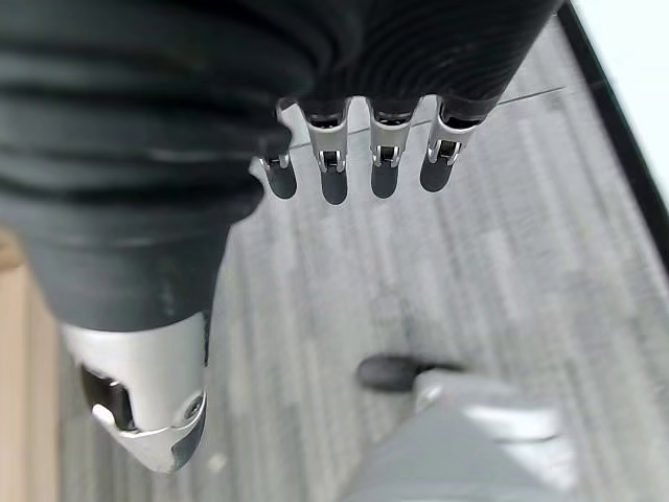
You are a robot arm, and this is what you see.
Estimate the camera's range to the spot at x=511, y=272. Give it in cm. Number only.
59
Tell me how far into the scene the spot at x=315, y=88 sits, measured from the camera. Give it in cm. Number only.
8
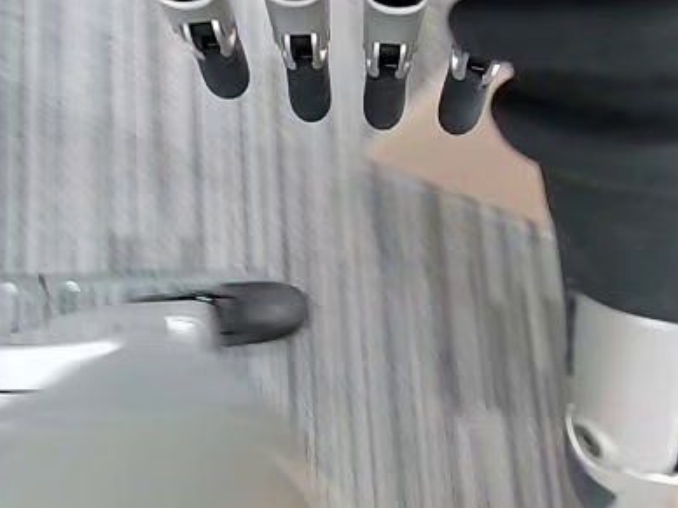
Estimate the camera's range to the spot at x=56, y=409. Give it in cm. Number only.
22
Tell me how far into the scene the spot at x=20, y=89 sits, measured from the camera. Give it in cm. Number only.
58
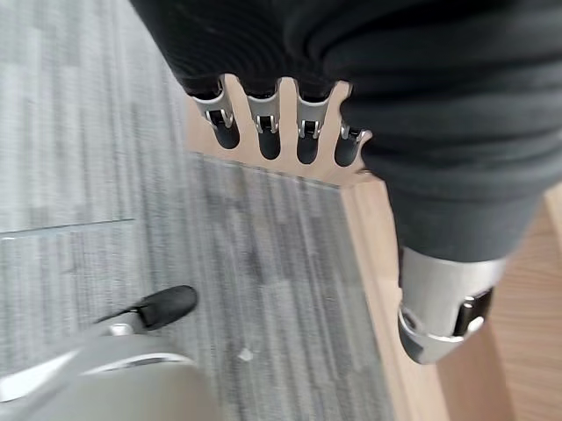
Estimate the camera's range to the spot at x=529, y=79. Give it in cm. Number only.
4
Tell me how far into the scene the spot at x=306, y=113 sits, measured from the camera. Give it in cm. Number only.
15
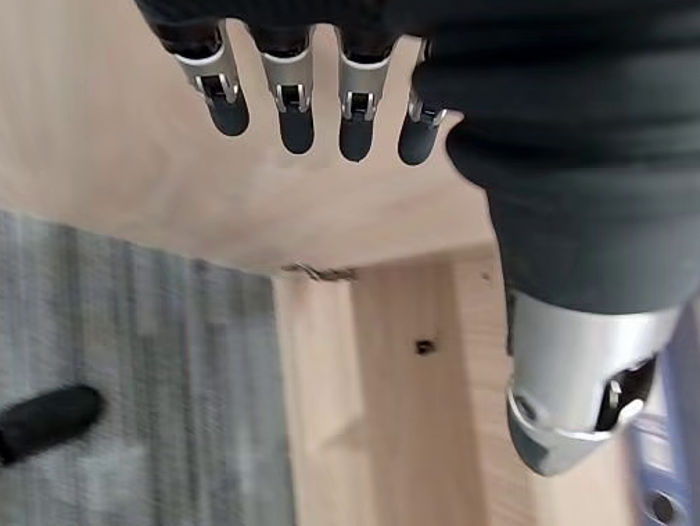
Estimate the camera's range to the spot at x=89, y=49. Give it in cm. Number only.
17
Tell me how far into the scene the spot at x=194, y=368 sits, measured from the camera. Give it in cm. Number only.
62
